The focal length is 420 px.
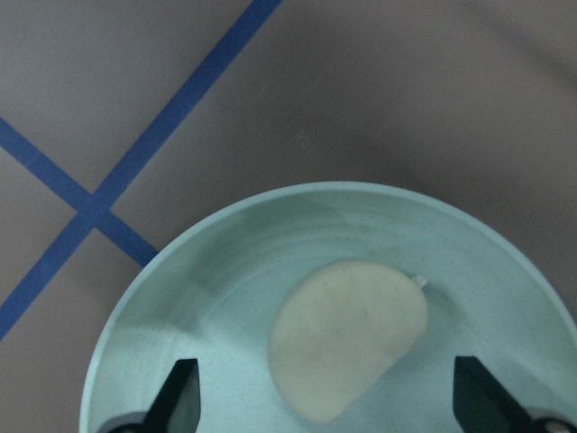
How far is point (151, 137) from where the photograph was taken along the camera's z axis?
7.21 inches

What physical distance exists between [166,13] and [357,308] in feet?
0.49

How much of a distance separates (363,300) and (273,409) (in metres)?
0.07

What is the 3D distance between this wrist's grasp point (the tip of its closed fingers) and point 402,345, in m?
0.03

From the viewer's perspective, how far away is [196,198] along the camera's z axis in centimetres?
18.3

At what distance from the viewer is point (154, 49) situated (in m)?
0.18

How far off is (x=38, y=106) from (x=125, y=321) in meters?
0.10

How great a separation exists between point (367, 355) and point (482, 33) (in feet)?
0.48

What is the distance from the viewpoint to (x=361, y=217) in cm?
17.0

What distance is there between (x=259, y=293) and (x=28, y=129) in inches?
4.92

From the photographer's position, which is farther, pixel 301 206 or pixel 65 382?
pixel 65 382

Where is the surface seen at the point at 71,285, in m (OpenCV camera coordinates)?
(-0.098, 0.031, 0.184)

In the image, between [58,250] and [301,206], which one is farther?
[58,250]

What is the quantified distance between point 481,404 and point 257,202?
0.10 metres

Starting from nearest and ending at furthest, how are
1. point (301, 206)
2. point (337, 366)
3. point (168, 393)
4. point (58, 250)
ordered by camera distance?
point (168, 393)
point (337, 366)
point (301, 206)
point (58, 250)

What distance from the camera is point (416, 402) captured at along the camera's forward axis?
18.1 cm

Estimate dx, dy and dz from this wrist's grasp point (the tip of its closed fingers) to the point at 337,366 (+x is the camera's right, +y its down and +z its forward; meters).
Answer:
(0.004, -0.007, -0.017)

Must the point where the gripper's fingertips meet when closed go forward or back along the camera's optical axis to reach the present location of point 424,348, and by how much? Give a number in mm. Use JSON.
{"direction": "forward", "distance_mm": 20}

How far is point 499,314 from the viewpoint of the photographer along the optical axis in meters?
0.17

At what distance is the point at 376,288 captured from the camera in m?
0.14

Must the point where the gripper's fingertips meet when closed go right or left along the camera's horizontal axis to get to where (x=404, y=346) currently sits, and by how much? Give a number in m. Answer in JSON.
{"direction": "right", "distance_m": 0.027}

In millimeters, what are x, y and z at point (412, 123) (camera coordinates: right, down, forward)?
(52, -40, 182)

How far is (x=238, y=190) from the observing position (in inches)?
7.21

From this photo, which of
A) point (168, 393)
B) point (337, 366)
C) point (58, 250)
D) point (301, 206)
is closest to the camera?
point (168, 393)

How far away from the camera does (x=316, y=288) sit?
0.15 m

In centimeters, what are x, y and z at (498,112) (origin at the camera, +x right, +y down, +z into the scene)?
(9.0, -4.5, 18.2)
